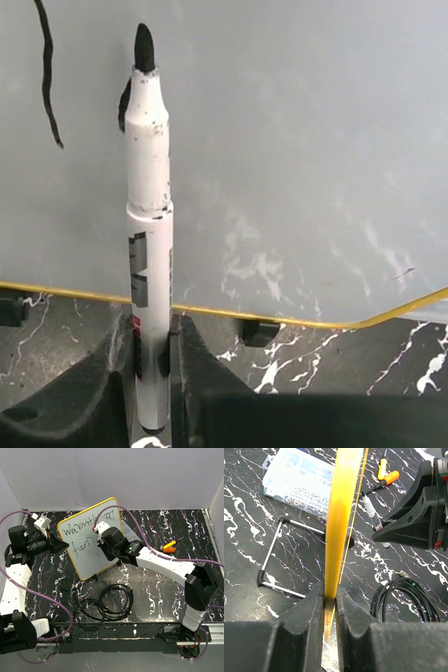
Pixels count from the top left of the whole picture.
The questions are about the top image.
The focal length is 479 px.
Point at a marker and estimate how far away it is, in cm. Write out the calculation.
Location: (147, 219)
Edge pixels: (127, 230), (173, 227)
Size in the image = sqrt((173 - 127)**2 + (230 - 227)**2) = 46 px
True size ~ 1.0 cm
Depth = focal length * true size / size in the image = 479 * 1.0 / 46 = 10.4 cm
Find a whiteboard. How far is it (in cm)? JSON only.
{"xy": [373, 164], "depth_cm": 11.7}
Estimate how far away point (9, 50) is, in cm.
9.1
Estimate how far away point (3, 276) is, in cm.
24.7
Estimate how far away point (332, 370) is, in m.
0.307
